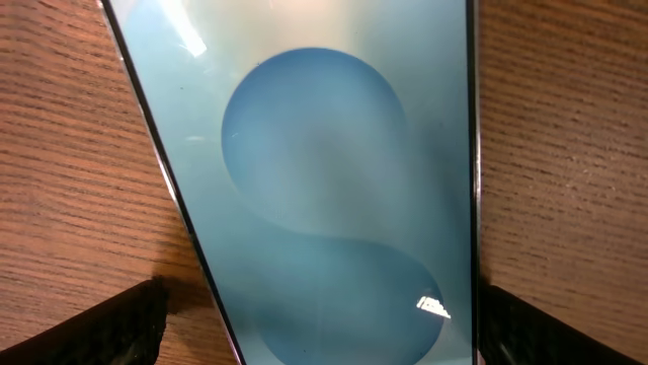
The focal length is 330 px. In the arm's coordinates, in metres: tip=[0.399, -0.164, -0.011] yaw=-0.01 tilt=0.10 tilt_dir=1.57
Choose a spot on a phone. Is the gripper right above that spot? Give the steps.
Phone: at (307, 94)
Going straight down, the gripper lands at: (321, 300)
Offset right in the image ≈ -0.004 m
Offset up in the image ≈ 0.057 m
Image right, in the arm's axes = (cos(yaw), sin(yaw)) = (cos(-0.01), sin(-0.01)) = (1.000, -0.010)
Image up, in the arm's axes = (-sin(yaw), cos(yaw)) = (0.010, 1.000)
Move = offset right × image right + offset up × image up = -0.004 × (1.000, -0.010) + 0.057 × (0.010, 1.000) = (-0.003, 0.057) m
New position = tip + move = (0.399, -0.164) + (-0.003, 0.057) = (0.396, -0.107) m
Distance to move = √((-0.003)² + 0.057²) = 0.057 m
Lined up (within 0.02 m)? 0.057 ≥ 0.02, so no
